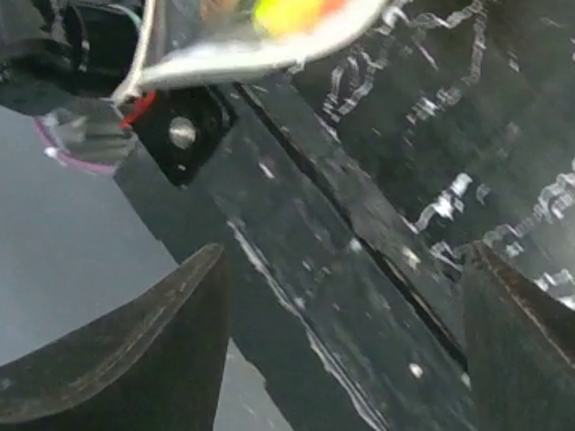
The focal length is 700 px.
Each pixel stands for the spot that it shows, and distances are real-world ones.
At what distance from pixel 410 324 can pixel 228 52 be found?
0.209m

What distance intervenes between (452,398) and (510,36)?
19.5cm

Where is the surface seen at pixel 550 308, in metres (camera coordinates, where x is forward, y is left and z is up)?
(0.102, -0.039, -0.014)

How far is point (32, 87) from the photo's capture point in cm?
39.1

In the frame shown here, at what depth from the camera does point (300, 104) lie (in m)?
0.416

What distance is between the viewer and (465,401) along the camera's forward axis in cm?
37.4

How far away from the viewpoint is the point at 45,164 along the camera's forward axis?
0.564 metres

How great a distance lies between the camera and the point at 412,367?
0.390 m

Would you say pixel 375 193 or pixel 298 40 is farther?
pixel 375 193

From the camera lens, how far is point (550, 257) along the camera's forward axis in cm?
33.5

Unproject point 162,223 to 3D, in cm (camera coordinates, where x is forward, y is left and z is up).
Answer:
(49.3, 8.5, -0.5)

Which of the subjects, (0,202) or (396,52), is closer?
(396,52)

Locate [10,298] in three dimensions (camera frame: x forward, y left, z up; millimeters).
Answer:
(610, 230, -68)

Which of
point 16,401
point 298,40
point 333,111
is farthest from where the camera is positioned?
point 333,111

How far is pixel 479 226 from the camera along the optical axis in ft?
1.166

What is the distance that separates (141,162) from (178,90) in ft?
0.213

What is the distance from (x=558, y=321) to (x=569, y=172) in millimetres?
249

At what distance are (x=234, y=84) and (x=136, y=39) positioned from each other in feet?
0.237

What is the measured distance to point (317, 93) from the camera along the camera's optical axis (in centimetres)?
40.6

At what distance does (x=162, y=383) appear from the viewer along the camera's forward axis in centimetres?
10.1

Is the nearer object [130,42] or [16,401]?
[16,401]

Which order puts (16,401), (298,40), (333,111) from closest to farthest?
(16,401), (298,40), (333,111)

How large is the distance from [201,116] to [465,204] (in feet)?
0.622
